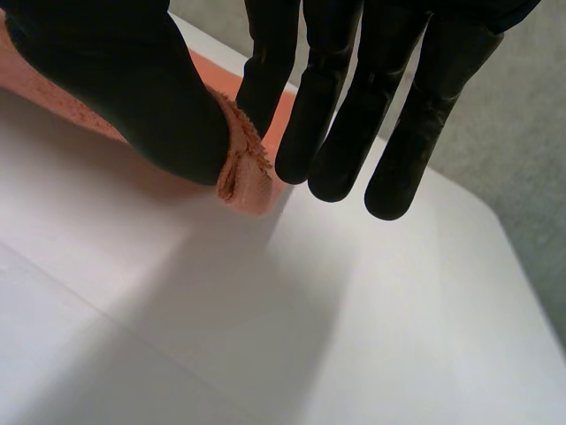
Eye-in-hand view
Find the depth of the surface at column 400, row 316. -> about 9.3 inches
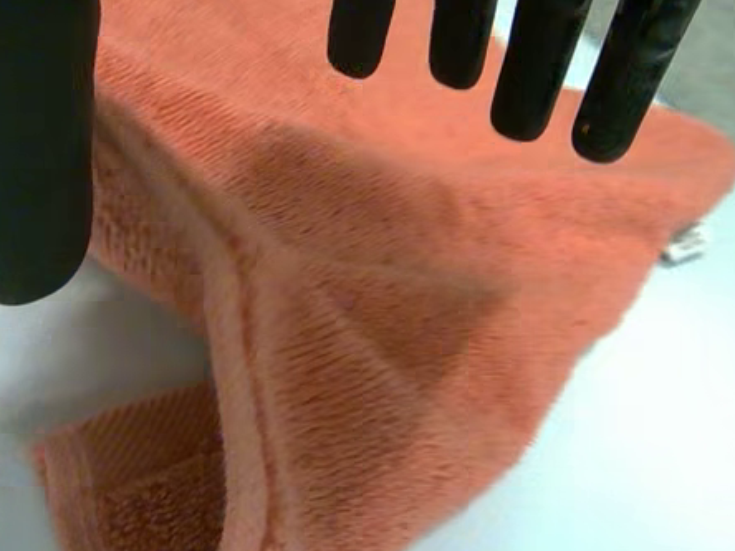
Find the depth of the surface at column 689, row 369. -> about 11.1 inches
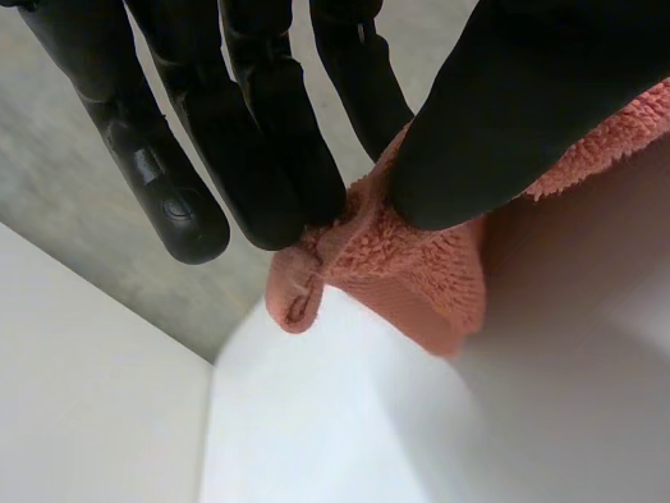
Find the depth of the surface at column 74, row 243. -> about 24.3 inches
